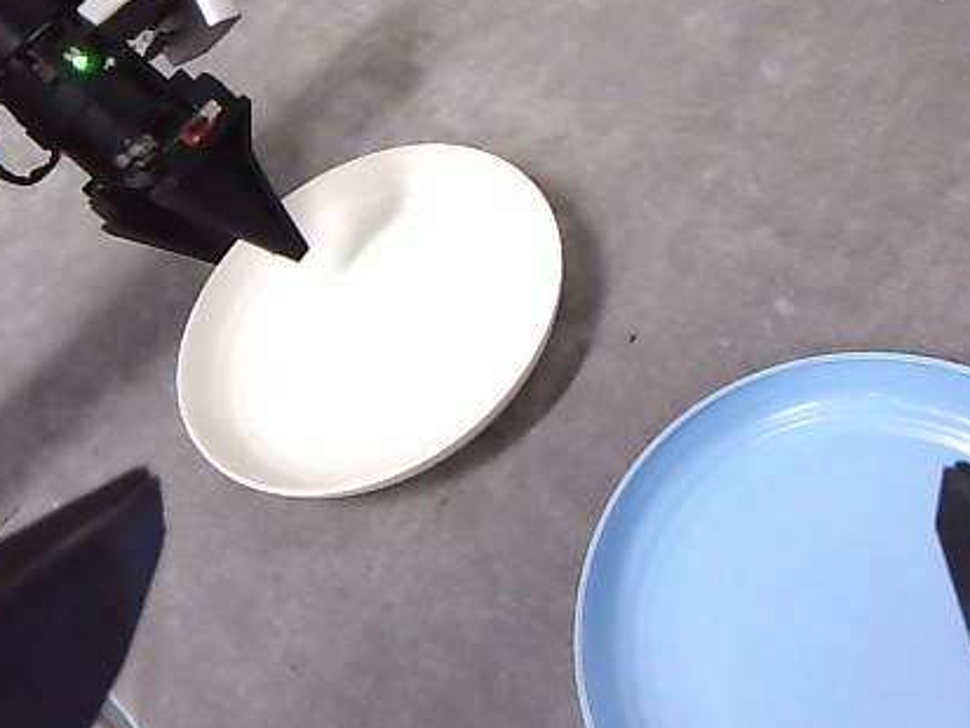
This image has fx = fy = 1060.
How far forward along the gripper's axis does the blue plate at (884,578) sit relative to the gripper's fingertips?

approx. 200 mm

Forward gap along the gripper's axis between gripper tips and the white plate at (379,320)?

approx. 370 mm

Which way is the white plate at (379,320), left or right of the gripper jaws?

left

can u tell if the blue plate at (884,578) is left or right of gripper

right

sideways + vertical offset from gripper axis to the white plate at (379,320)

left by 84 mm, then down by 152 mm

